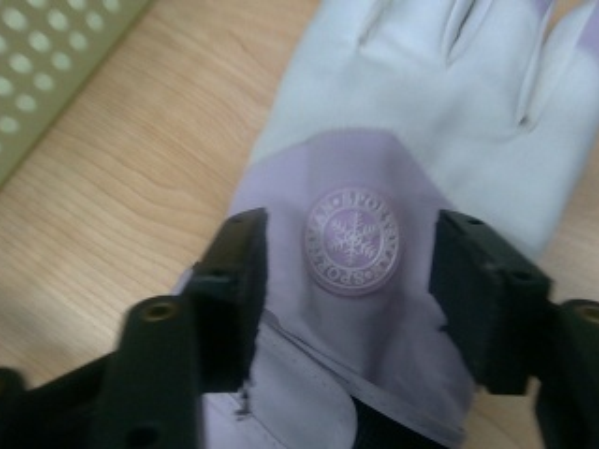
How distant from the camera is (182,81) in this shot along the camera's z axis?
0.24 m

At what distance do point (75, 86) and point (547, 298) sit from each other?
26.1 centimetres

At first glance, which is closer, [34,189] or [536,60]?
[536,60]

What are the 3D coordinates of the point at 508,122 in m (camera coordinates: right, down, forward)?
(0.062, -0.030, 0.119)

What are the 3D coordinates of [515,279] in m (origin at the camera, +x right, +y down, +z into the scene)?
(0.037, 0.009, 0.068)

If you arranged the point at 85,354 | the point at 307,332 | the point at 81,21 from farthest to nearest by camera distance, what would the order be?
the point at 81,21
the point at 85,354
the point at 307,332

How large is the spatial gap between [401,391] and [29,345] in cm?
19.5

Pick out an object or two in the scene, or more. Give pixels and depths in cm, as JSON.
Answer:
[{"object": "snowflake badge", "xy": [350, 242], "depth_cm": 12.0}]

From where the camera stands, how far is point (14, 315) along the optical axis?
21.2cm

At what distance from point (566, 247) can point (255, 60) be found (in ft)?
0.60

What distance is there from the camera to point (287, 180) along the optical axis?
118 mm

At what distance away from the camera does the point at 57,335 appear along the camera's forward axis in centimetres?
20.5

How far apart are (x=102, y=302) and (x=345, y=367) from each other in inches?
5.84

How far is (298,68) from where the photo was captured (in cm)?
14.3

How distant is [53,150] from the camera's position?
23.7cm

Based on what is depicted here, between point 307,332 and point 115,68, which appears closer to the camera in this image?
point 307,332

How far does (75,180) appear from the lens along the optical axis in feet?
0.75

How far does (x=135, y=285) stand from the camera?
20.5cm
